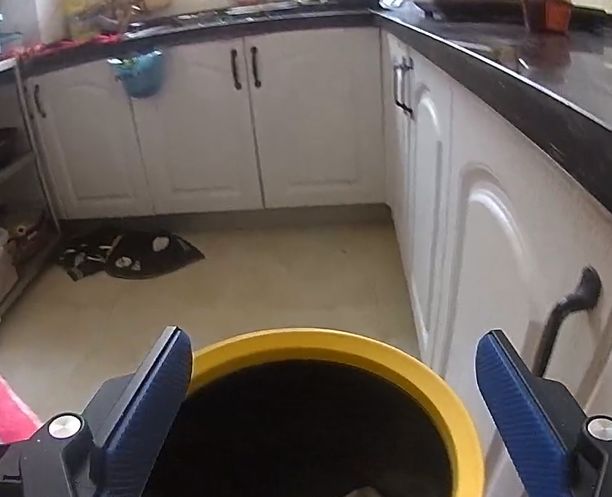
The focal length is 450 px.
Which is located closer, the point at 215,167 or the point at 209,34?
the point at 209,34

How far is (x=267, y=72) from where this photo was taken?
4.225 feet

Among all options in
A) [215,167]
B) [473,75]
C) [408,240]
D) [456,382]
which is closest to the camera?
[473,75]

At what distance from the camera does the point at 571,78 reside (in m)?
0.223

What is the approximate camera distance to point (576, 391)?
22.7 centimetres

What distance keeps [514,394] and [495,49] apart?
0.338 m

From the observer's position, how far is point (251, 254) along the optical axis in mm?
1496

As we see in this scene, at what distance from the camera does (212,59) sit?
1.272m

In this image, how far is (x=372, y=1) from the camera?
56.38 inches

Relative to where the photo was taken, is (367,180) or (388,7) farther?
(367,180)

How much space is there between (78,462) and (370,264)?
1.319 metres

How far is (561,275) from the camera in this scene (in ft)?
0.830

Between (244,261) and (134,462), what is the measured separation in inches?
54.87

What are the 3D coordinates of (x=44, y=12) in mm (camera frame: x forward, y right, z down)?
(1482, -1137, -976)

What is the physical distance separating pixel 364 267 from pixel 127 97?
3.106ft

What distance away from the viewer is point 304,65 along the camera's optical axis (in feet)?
4.172

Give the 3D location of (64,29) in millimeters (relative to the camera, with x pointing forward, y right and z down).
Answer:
(1636, -1108, -956)

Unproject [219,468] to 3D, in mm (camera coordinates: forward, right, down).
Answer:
(399, -87, 216)

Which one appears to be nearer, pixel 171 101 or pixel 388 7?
pixel 388 7

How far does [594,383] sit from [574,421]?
176 millimetres

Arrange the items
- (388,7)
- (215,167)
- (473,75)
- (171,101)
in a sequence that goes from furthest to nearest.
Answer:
(215,167) → (171,101) → (388,7) → (473,75)

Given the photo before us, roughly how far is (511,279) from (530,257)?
48mm

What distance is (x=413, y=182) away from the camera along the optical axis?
2.983 ft
